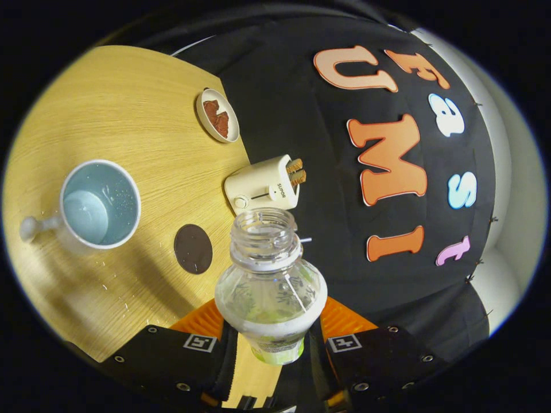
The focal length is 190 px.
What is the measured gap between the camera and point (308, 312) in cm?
8.2

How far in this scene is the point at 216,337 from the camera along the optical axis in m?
0.068

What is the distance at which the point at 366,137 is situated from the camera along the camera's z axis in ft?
1.906

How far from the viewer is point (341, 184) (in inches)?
26.09

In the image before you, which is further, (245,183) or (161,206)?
(245,183)

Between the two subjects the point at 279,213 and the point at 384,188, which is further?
the point at 384,188

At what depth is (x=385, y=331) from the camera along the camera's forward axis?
0.061 metres

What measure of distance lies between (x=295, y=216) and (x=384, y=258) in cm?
48.5

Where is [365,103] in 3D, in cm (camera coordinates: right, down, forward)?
(32.9, -43.9, 53.6)

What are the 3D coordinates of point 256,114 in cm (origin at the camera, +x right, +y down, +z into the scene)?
(-7.0, -40.2, 63.4)

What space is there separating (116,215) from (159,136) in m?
0.228

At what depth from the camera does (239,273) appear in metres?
0.089

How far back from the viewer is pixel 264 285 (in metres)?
0.084

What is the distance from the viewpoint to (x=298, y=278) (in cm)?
8.9

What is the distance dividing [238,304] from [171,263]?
0.221 m

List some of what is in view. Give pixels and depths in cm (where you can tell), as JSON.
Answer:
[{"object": "dark round coaster", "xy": [193, 248], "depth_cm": 31.1}, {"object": "white cup", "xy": [95, 206]}, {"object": "white dish", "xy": [217, 115], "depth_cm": 50.7}, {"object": "wooden table", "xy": [132, 115], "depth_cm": 21.5}, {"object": "cream toaster", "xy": [264, 184], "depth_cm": 40.7}]

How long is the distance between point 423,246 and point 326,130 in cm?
75.7

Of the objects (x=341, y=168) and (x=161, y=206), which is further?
(x=341, y=168)
